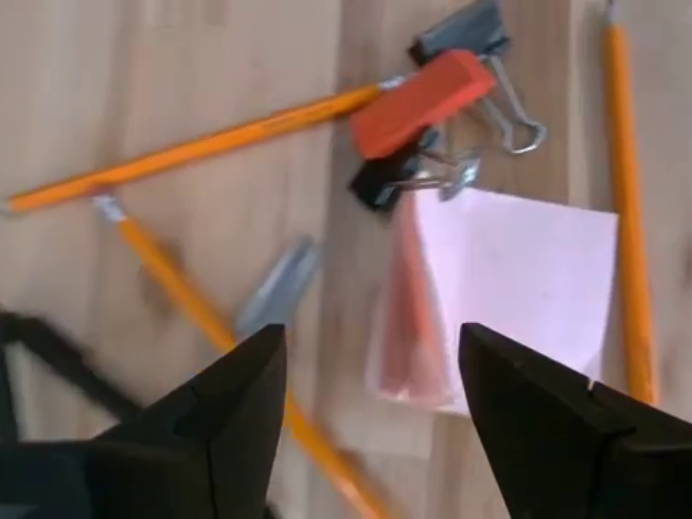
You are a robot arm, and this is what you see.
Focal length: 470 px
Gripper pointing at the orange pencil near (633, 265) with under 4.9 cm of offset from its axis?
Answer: Nope
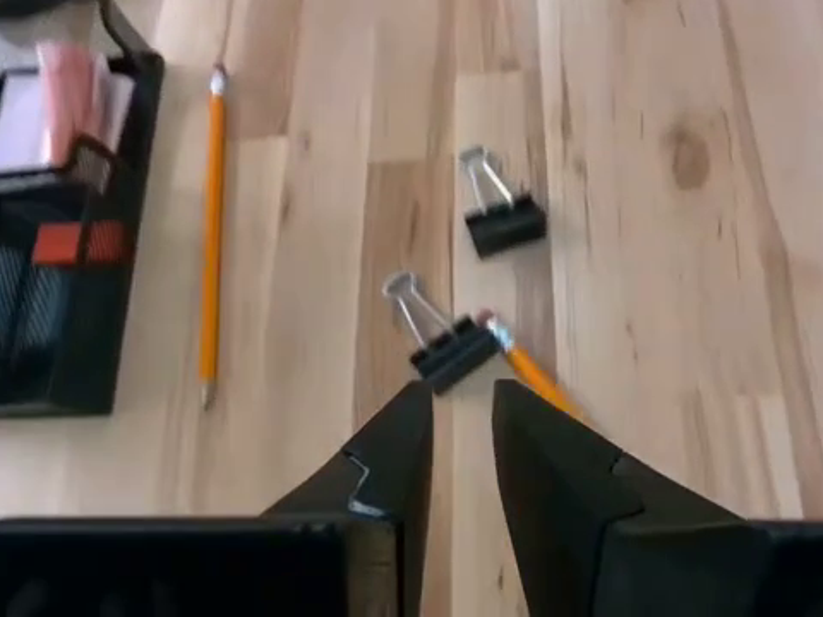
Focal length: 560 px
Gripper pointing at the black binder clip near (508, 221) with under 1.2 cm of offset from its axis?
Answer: Nope
